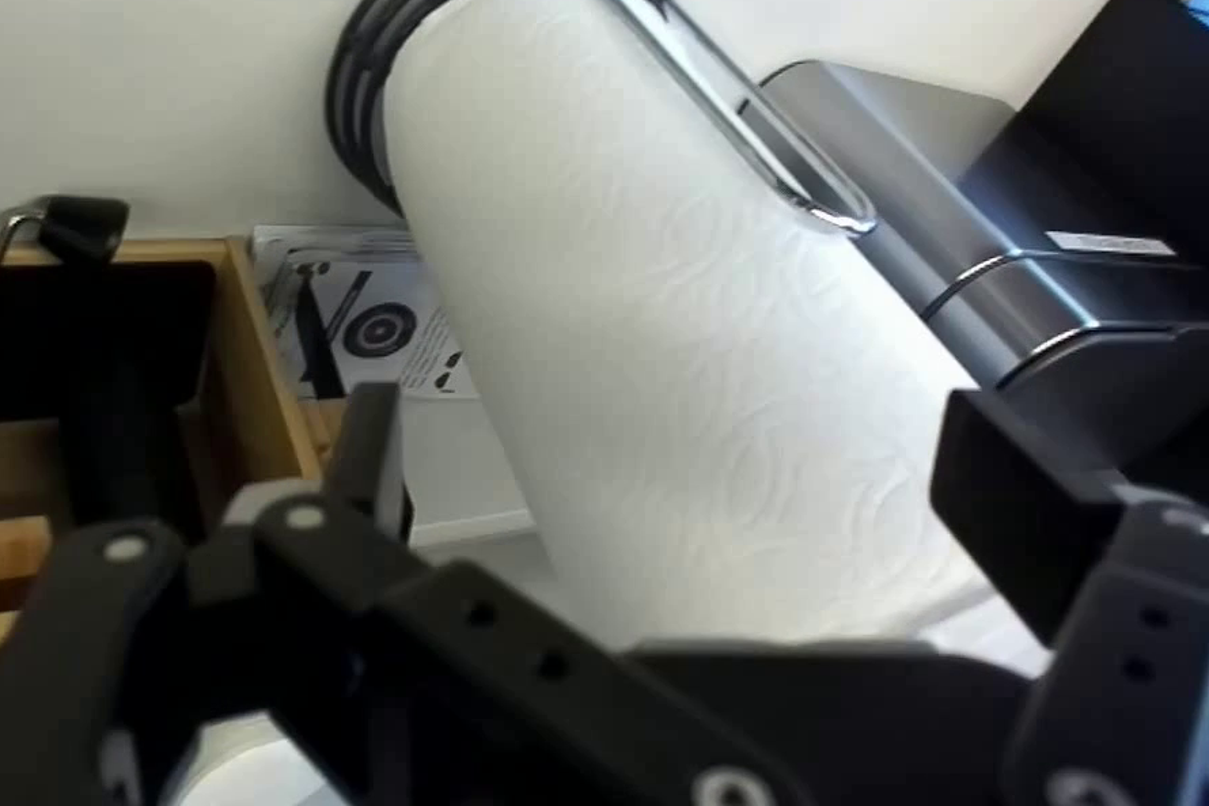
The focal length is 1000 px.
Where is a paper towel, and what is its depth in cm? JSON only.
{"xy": [716, 375], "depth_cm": 27.3}
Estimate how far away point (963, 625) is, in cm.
22.5
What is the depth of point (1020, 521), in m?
0.135
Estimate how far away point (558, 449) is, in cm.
30.2
